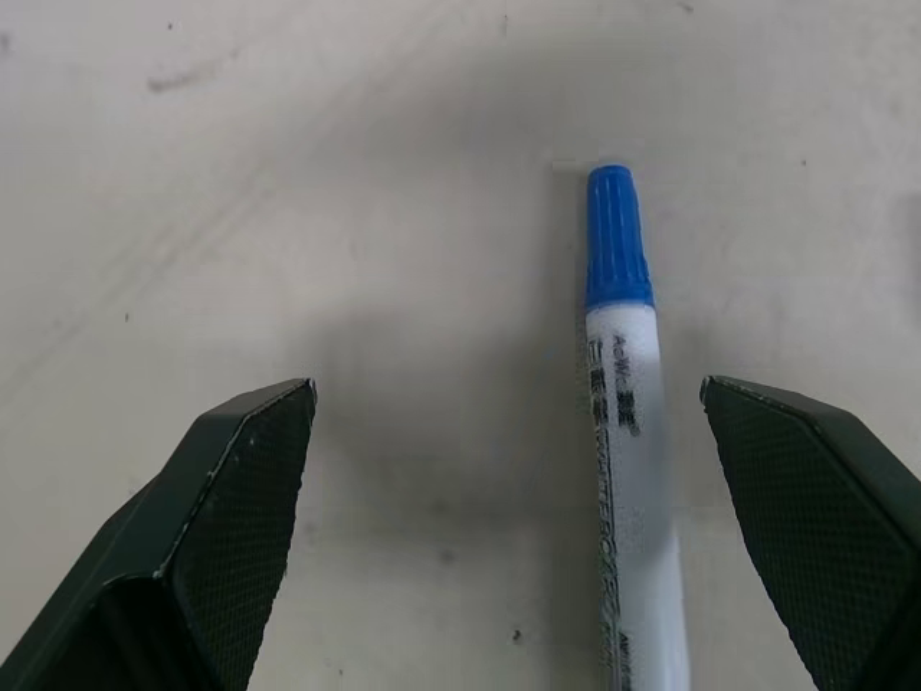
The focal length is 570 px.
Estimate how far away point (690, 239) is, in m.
0.120
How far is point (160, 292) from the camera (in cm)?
13.5
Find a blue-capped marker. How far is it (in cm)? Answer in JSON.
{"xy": [643, 639], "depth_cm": 9.0}
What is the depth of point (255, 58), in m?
0.149
